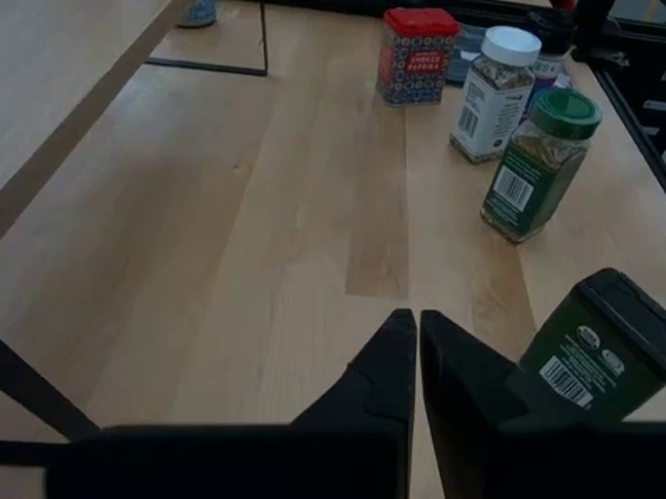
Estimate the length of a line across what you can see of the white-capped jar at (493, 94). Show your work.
Actual size ≈ 11.0 cm
Edges: (470, 159), (518, 29)
Size in pixels = √((518 - 470)² + (159 - 29)²) = 139 px
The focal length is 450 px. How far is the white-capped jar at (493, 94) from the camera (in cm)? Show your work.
Depth = focal length × actual size / size in pixels = 450 × 11.0 / 139 = 35.6 cm
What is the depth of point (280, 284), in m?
0.300
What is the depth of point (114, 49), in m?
0.195
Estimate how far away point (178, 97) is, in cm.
43.2
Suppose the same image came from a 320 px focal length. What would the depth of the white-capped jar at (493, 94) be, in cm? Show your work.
Depth = focal length × actual size / size in pixels = 320 × 11.0 / 139 = 25.3 cm
